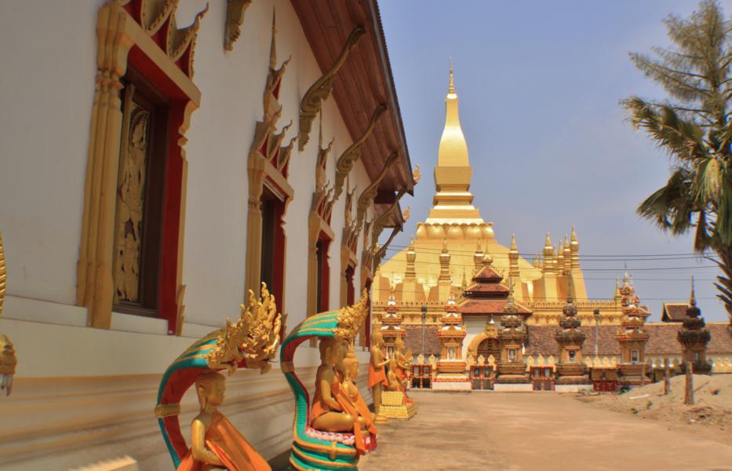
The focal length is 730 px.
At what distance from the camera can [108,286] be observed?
3.10 meters

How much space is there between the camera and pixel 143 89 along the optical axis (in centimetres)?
398

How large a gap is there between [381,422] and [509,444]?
2.35m

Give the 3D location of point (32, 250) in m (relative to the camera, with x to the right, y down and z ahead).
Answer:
(-1.23, 0.06, 2.70)

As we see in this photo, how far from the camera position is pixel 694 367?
76.9 feet

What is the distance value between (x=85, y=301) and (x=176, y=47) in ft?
5.37

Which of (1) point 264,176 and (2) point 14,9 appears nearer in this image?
(2) point 14,9

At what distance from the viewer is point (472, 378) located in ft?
87.5

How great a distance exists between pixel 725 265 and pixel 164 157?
12633 millimetres

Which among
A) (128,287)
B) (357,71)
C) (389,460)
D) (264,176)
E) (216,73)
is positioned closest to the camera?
(128,287)

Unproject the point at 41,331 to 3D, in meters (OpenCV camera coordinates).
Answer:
(-1.12, 0.33, 2.53)

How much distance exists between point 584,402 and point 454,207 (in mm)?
27315

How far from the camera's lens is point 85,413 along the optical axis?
288 cm

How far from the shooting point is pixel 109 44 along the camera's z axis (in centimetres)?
317

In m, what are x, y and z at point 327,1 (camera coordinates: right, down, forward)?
(-0.37, -2.24, 7.01)

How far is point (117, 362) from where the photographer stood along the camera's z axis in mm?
3145

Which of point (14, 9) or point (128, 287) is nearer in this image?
point (14, 9)

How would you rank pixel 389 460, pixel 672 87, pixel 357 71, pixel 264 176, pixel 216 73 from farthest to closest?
pixel 672 87, pixel 357 71, pixel 389 460, pixel 264 176, pixel 216 73

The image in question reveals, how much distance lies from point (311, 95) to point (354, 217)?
5.21 m

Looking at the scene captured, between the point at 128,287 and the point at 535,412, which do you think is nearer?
the point at 128,287

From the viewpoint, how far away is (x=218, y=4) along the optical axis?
484 centimetres

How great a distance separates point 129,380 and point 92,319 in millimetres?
382

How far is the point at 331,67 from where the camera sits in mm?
7199
